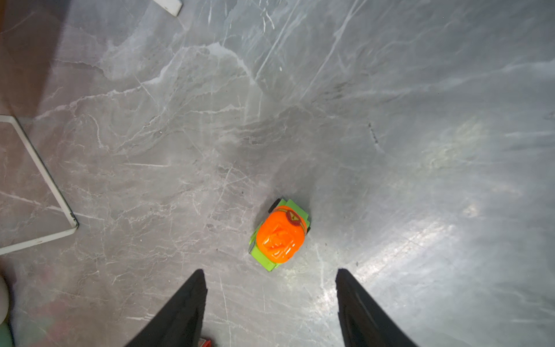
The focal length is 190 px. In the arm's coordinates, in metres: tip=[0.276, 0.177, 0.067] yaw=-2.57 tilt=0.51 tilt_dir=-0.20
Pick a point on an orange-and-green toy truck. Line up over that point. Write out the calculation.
Orange-and-green toy truck: pixel (278, 236)
Going straight down, the gripper lands at: (287, 255)
Offset right in the image ~ -0.006 m
Offset up in the image ~ 0.010 m
Image right, in the arm's axes = (cos(yaw), sin(yaw)) = (cos(-2.57), sin(-2.57)) = (-0.841, -0.541)
Image up, in the arm's axes = (-sin(yaw), cos(yaw)) = (0.541, -0.841)
Move = offset right * image right + offset up * image up = -0.006 * (-0.841, -0.541) + 0.010 * (0.541, -0.841) = (0.010, -0.005) m
Target = tip + move = (0.276, 0.177) + (0.010, -0.005) = (0.286, 0.172) m
Distance to move = sqrt(0.010**2 + (-0.005)**2) = 0.011 m
Lined up already (within 0.02 m)? 0.011 < 0.02, so yes
